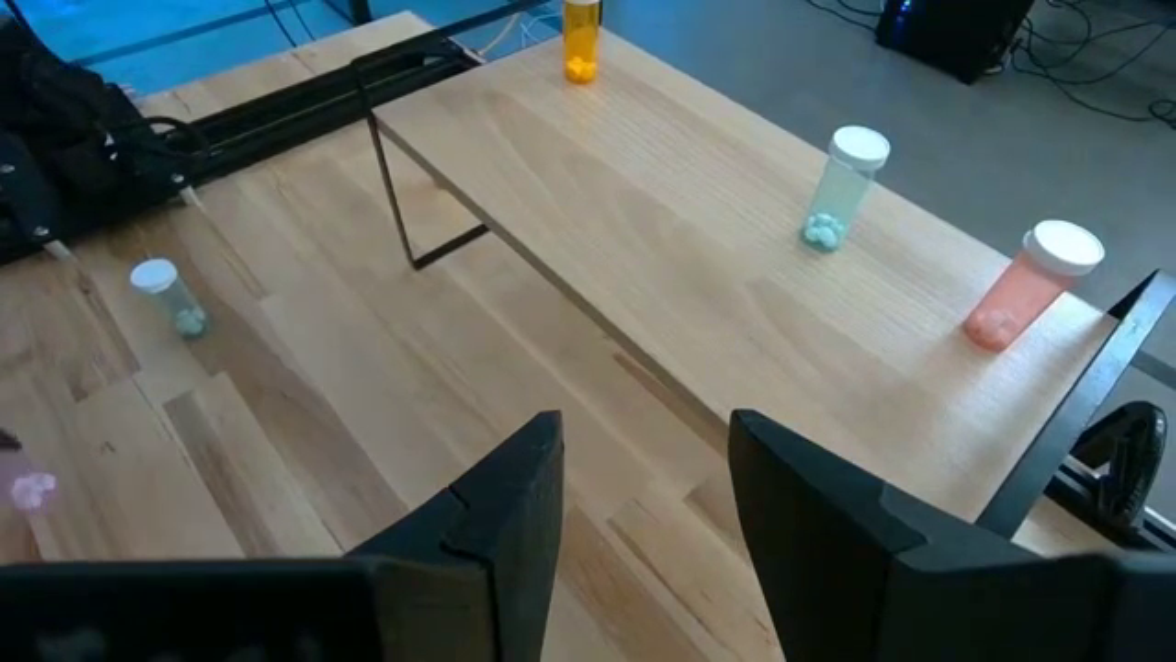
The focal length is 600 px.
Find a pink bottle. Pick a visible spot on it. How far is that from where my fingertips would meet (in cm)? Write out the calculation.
Where the fingertips would meet: pixel (658, 432), depth ≈ 10.9 cm
Pink bottle: pixel (1059, 256), depth ≈ 24.1 cm
Forward = object depth - fingertip depth = 24.1 - 10.9 = 13.2 cm
Right of the fingertips ≈ 17.7 cm
Down from the fingertips ≈ -4.9 cm
Straight-line distance = sqrt(forward^2 + right^2 + down^2) = sqrt(13.2^2 + 17.7^2 + (-4.9)^2) = 22.6 cm
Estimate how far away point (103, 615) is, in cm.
3.5
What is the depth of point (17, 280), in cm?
48.3
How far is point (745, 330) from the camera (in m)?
0.288
